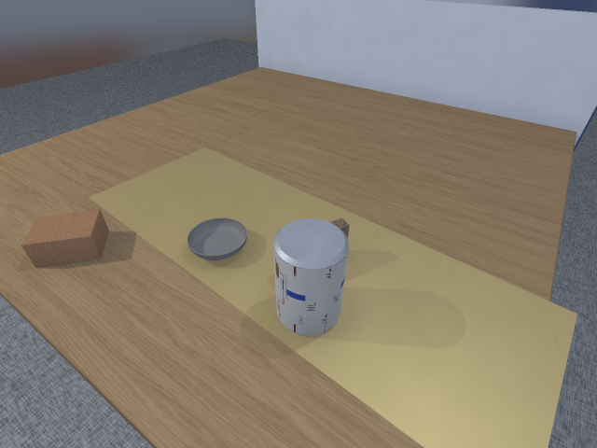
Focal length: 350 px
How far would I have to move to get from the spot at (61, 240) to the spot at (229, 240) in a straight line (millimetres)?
209

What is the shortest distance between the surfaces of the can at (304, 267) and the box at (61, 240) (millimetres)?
254

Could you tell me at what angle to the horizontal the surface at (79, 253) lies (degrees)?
90

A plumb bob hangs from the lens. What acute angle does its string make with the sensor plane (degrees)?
38

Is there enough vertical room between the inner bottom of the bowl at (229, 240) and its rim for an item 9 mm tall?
Yes

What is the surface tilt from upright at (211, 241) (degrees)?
90

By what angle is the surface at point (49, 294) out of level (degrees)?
0

